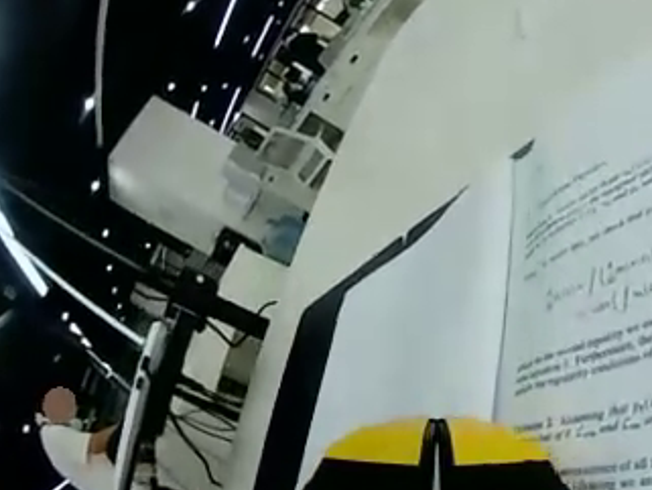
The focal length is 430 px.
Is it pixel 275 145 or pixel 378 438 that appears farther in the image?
pixel 275 145

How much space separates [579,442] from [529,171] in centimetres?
10.8

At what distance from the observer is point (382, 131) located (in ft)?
1.563

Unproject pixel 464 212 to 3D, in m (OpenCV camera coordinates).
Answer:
(0.066, -0.016, 0.198)

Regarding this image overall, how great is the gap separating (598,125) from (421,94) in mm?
305

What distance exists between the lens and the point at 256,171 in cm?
368.2

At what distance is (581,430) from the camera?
0.082m

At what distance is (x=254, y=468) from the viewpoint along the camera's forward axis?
0.350 metres

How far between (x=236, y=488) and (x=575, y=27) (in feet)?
1.564

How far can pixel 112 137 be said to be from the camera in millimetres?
4408

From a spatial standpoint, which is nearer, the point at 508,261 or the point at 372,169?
the point at 508,261

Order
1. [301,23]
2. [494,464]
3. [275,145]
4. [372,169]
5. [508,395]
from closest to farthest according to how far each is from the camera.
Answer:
[494,464] → [508,395] → [372,169] → [275,145] → [301,23]

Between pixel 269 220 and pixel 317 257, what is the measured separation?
3798 mm

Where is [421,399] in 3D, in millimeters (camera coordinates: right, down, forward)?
(36, 62, 159)

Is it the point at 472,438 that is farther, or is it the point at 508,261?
the point at 508,261

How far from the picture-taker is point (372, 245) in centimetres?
31.8

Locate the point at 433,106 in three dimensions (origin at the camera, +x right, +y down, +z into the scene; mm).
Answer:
(90, -120, 348)

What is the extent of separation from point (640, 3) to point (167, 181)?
449.3 cm

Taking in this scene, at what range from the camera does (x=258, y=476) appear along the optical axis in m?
0.329

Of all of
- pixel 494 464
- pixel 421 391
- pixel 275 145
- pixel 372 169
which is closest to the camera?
pixel 494 464

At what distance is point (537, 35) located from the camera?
0.731 ft

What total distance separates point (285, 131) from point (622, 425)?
318.2cm

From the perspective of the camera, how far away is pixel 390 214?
1.020 ft
